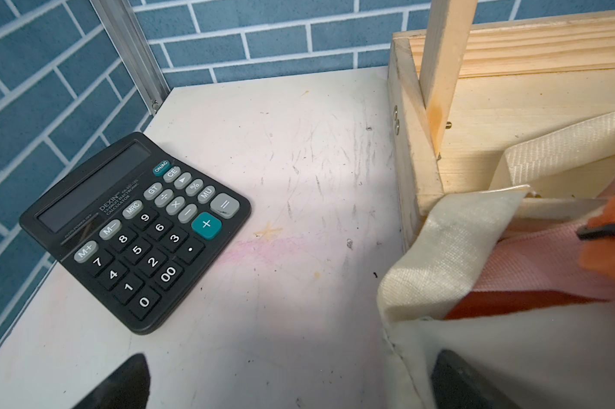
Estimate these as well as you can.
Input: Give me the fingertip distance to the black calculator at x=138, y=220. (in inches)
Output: About 7.0 inches
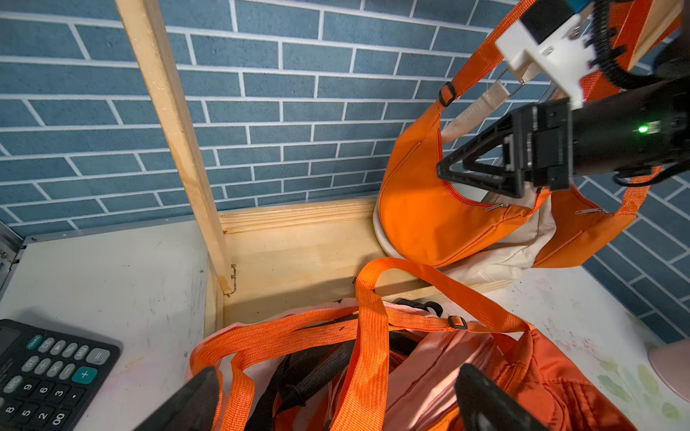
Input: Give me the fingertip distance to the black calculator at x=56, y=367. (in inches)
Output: About 16.5 inches
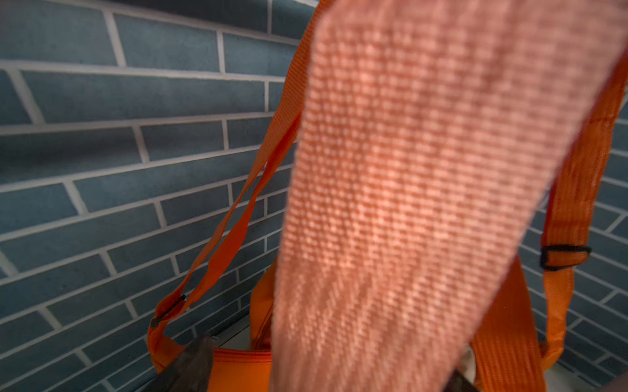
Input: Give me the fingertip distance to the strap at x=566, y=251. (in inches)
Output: About 8.7 inches
